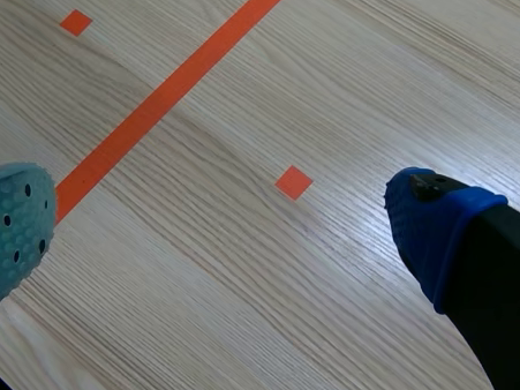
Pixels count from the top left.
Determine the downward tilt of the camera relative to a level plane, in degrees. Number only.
71
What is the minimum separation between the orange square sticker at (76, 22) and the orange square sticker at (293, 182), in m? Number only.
0.200
